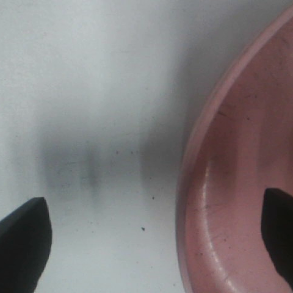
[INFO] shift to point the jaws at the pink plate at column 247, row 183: right: 0.043 meters, up: 0.003 meters
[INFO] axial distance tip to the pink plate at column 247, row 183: 0.033 meters
